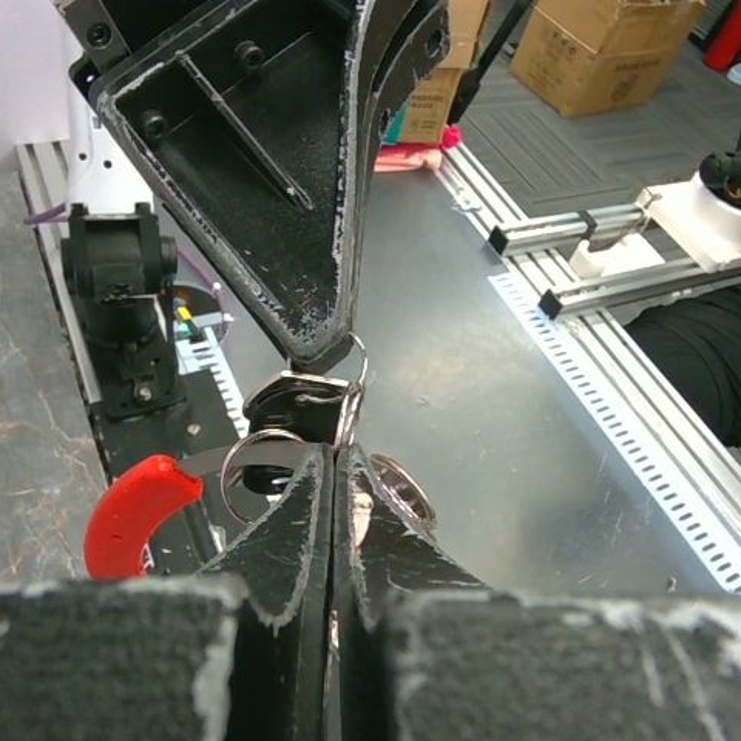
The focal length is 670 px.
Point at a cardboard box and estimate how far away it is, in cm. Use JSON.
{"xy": [588, 77], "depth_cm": 272.1}
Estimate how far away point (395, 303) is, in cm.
73.1
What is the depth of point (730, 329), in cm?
80.3
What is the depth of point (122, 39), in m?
0.160
